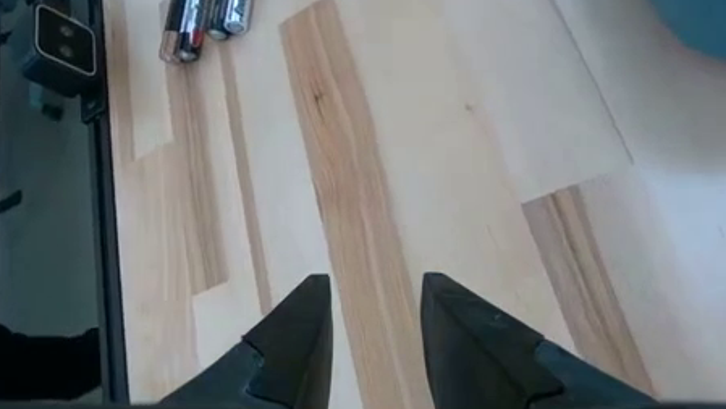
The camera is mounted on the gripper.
Query: Please determine whether point <122, 57> is closer to the camera than point <595, 201>.
[a] No
[b] Yes
Result: a
Query: Give me the depth of point <371, 353>.
[a] 15.6 cm
[b] 23.1 cm
Result: b
Query: Looking at this photo, what's the depth of point <686, 222>?
[a] 9.4 cm
[b] 19.4 cm
Result: b
Query: How far is point <257, 2> beyond point <552, 191> as seen from the camera?
[a] 45.5 cm
[b] 21.4 cm
[c] 10.1 cm
Result: c
Query: Give the depth of point <511, 231> relative to the camera.
[a] 21.9 cm
[b] 12.8 cm
Result: a
Query: So how far is point <595, 201> from point <257, 2>?
[a] 22.4 cm
[b] 14.0 cm
Result: a
Query: Distance from point <122, 57> to point <371, 353>?
[a] 27.9 cm
[b] 15.2 cm
Result: a
Query: Can you estimate how far point <511, 231> is from point <686, 222>?
[a] 1.4 cm
[b] 0.7 cm
[c] 2.9 cm
[d] 5.9 cm
Result: d
